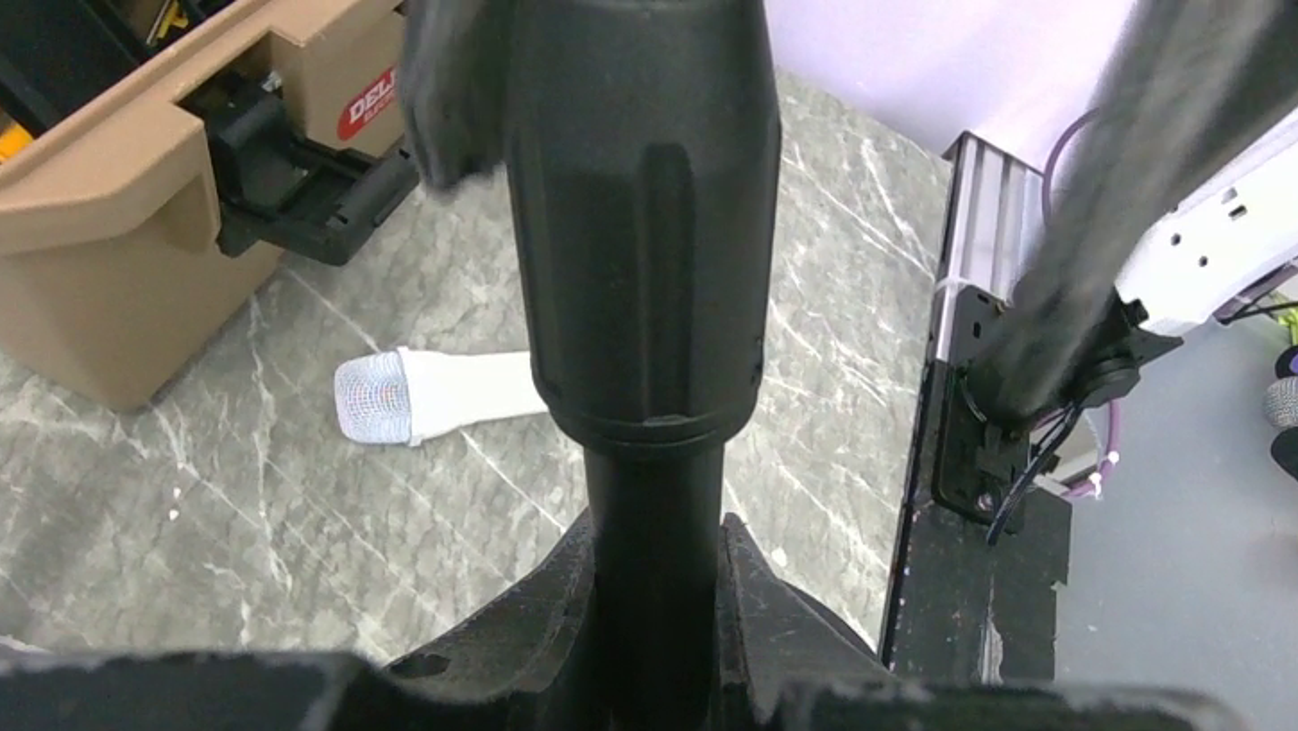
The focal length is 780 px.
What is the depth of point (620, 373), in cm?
8.4
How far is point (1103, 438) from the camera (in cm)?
59.7
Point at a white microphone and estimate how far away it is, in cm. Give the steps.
Pixel: (412, 393)
Edges: (427, 351), (446, 433)
Span in the image = sqrt((446 - 427)**2 + (433 - 351)**2) = 84 px
Actual span ~ 4.1 cm
Depth = focal length * actual span / span in the image = 780 * 4.1 / 84 = 38.1 cm
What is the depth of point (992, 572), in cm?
50.1
